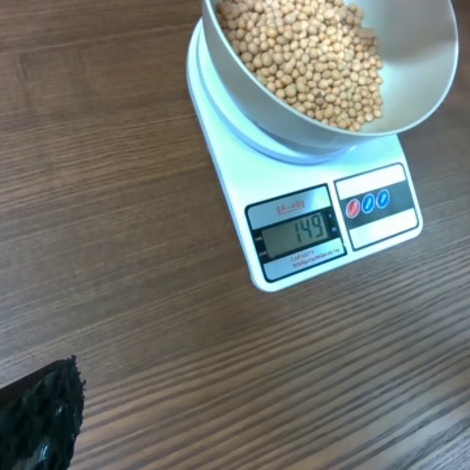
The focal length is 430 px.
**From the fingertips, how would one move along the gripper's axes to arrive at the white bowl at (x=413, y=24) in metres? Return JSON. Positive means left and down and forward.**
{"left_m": -0.088, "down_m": -0.076, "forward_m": 0.264}

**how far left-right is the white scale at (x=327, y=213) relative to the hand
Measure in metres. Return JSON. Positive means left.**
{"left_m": -0.028}

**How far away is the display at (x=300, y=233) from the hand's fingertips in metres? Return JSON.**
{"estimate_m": 0.210}

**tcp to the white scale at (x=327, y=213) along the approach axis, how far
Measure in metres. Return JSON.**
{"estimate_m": 0.216}

